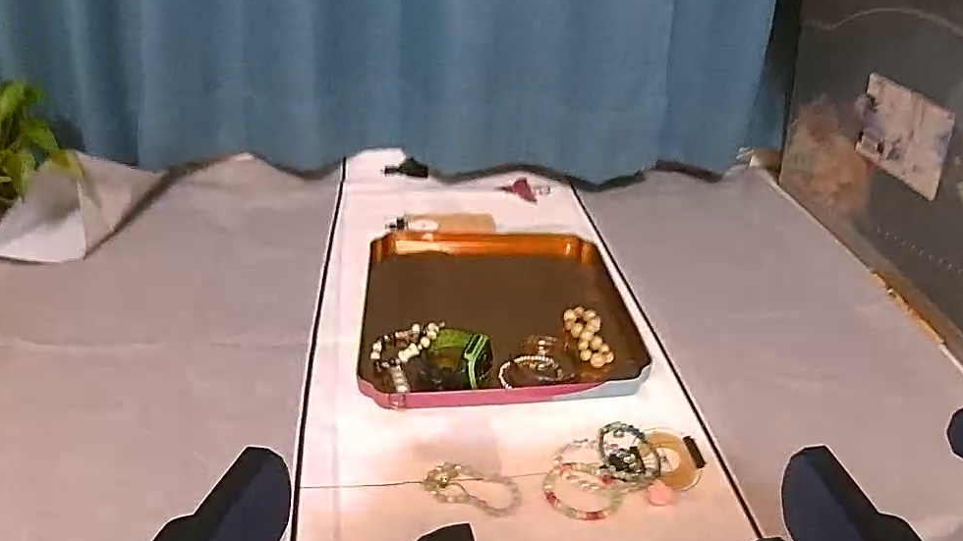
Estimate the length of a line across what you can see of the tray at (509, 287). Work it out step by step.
Physical size ~ 25.9 cm
Edge pixels: (363, 319), (632, 319)
Apparent size = 632 - 363 = 269 px
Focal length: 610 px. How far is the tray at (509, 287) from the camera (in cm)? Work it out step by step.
Distance from the camera = focal length * physical size / apparent size = 610 * 25.9 / 269 = 58.7 cm
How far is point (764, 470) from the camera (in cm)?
43.9
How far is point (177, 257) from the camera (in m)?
0.614
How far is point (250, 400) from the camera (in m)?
0.452
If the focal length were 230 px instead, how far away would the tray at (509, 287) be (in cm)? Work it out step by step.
Distance from the camera = focal length * physical size / apparent size = 230 * 25.9 / 269 = 22.1 cm
